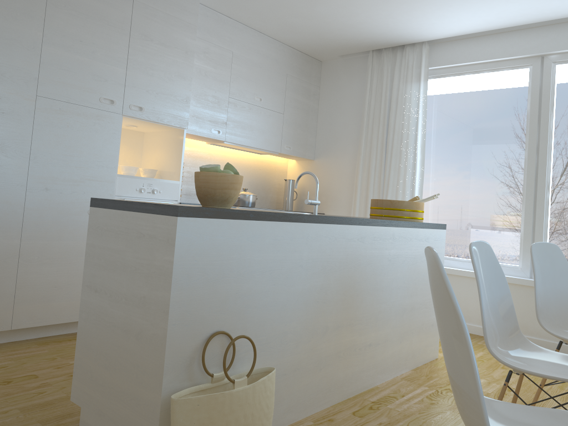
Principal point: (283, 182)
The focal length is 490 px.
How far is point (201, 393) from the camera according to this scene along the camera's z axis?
1788 mm

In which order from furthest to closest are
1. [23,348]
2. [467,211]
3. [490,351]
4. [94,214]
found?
[467,211] → [23,348] → [94,214] → [490,351]

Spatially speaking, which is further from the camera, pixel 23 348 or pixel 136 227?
pixel 23 348

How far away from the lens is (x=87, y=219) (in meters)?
3.35

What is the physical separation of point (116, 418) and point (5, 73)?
7.07 feet

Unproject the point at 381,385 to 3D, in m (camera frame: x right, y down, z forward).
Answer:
(0.56, 1.17, 2.83)

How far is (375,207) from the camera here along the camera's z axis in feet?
11.3

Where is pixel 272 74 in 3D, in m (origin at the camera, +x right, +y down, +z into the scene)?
(-0.12, -1.11, 5.06)

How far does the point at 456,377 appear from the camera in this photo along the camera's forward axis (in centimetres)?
114

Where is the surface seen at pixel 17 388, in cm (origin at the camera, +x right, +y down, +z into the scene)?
(-129, 100, 237)

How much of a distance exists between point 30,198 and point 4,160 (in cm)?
28

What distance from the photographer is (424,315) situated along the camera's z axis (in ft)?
10.8

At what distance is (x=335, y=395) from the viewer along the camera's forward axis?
8.17ft

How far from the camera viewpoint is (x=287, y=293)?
7.14 feet

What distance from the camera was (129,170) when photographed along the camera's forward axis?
3889 millimetres

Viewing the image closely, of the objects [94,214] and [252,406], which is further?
[94,214]

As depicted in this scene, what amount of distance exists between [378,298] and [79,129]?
222cm

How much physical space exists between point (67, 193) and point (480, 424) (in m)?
2.90

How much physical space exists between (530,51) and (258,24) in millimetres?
2454

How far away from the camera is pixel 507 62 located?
4.42 metres

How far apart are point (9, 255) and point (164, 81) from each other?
1651 millimetres

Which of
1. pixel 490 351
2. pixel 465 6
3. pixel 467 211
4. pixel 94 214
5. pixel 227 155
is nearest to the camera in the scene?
pixel 490 351

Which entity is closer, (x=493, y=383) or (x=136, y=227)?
(x=136, y=227)
